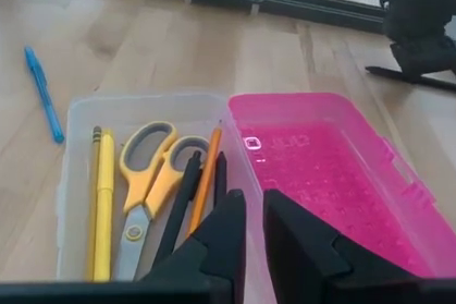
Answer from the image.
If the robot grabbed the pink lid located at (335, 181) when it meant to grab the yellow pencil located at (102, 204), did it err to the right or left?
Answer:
right
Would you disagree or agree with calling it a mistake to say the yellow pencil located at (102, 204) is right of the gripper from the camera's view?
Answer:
agree
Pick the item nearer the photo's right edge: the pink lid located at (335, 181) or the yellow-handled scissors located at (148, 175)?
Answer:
the pink lid
